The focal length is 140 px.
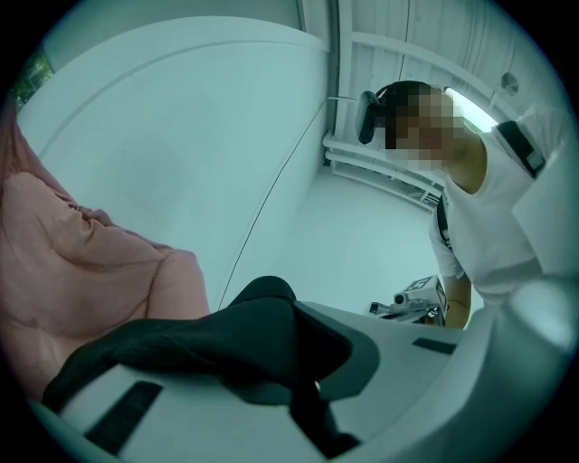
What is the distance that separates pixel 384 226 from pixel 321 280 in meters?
0.975

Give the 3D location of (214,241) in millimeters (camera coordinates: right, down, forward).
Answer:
(-290, 37, 505)

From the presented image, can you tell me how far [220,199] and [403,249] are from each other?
5.850 feet

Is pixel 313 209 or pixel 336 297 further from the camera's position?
pixel 313 209

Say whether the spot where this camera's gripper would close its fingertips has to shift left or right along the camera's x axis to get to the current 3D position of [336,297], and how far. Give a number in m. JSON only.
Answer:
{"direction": "right", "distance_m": 0.443}

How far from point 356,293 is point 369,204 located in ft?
3.511

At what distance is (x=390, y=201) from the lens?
1.545 m

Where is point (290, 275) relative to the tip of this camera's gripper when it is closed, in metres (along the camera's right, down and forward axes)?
(0.019, 0.355, 1.159)

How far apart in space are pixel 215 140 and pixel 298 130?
688mm

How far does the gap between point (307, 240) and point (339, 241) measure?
1.125 feet

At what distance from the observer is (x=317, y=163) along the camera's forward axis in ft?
5.248

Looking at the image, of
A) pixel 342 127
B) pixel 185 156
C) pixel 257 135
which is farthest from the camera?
pixel 342 127

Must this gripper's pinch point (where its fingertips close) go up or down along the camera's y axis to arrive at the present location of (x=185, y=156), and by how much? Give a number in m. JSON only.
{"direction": "up", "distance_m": 0.258}

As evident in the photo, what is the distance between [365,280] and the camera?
1.184 meters

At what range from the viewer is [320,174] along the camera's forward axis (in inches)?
71.14

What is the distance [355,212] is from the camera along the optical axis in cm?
150.9

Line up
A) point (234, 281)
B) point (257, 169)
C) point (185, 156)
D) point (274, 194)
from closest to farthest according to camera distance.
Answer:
point (185, 156)
point (257, 169)
point (234, 281)
point (274, 194)

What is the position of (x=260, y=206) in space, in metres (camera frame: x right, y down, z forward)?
(-0.153, -0.143, 0.734)

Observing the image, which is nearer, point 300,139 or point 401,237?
point 300,139

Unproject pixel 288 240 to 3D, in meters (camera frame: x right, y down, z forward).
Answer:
(0.001, 0.078, 1.420)

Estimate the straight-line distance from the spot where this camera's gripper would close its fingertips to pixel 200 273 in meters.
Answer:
0.400

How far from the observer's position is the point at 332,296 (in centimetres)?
116.2

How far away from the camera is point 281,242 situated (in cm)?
130.7

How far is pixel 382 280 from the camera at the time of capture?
1.163m

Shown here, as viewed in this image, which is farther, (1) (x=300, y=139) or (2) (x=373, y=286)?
(2) (x=373, y=286)

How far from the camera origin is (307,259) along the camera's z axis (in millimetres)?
1319

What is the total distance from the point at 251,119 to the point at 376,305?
5.242ft
